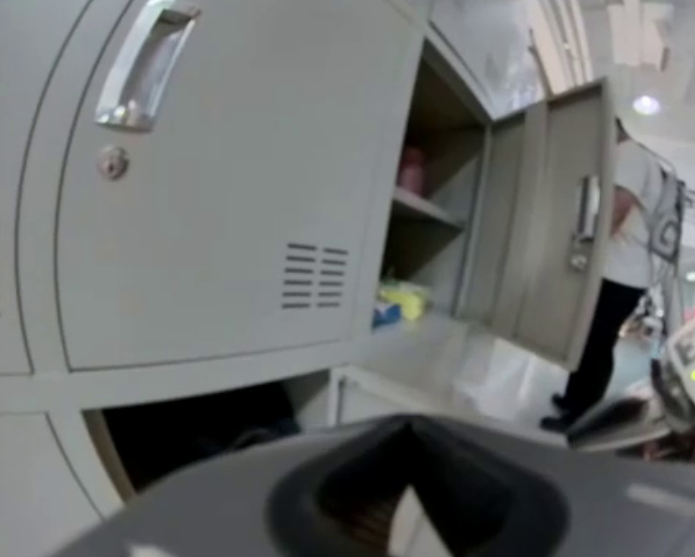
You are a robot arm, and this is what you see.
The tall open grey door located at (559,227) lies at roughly 260 mm from the camera.
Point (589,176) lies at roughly 215 mm from the camera.
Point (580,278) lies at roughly 222 mm from the camera.
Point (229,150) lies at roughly 177 mm from the camera.
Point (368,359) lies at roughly 311 mm from the camera.
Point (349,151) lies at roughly 237 mm from the camera.
